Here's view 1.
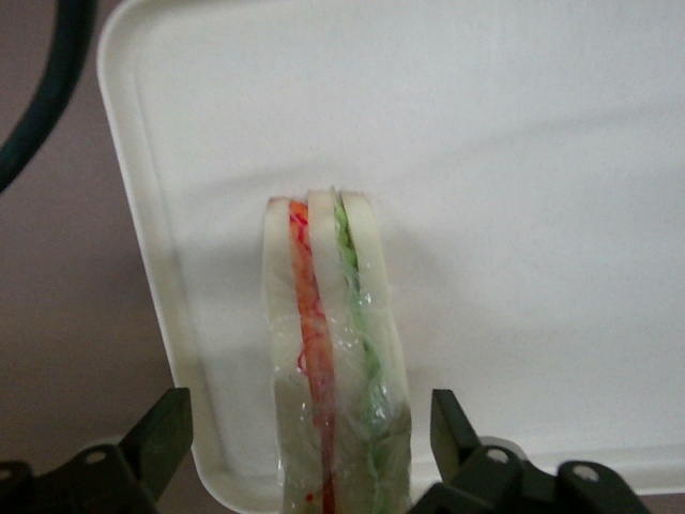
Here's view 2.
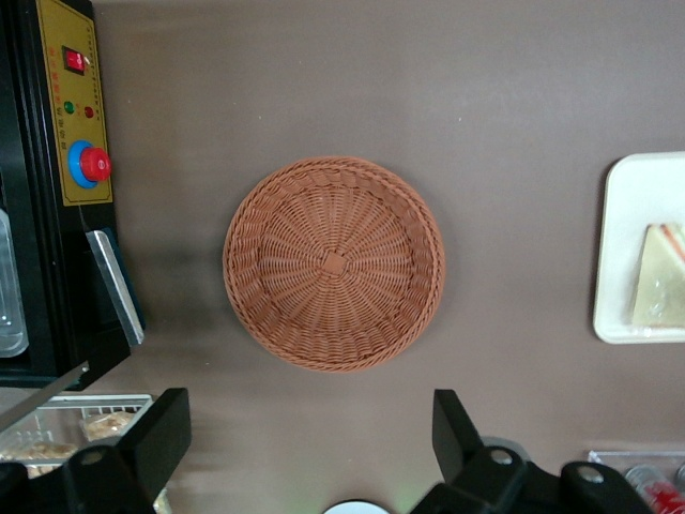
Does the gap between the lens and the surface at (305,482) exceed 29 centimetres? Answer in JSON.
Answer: {"result": true}
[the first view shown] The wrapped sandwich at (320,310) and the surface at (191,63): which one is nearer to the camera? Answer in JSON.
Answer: {"result": "wrapped sandwich at (320,310)"}
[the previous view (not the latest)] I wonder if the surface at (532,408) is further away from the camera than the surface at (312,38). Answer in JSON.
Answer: {"result": true}
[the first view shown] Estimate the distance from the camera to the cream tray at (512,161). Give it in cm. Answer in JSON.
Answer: {"result_cm": 18.9}
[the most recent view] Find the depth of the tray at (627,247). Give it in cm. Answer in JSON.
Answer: {"result_cm": 57.1}
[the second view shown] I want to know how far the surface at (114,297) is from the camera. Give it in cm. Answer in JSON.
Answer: {"result_cm": 50.7}
